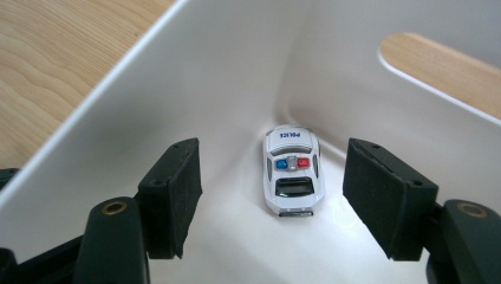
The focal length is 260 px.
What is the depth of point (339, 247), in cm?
17.9
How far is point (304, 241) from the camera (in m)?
0.183
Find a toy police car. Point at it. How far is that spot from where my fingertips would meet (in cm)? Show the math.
Where the fingertips would meet: pixel (270, 156), depth ~ 11.2 cm
Toy police car: pixel (291, 172), depth ~ 16.3 cm
Forward = object depth - fingertip depth = 16.3 - 11.2 = 5.1 cm
Right of the fingertips ~ 1.7 cm
Down from the fingertips ~ 1.3 cm
Distance = sqrt(forward**2 + right**2 + down**2) = sqrt(5.1**2 + 1.7**2 + 1.3**2) = 5.5 cm
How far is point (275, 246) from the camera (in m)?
0.184
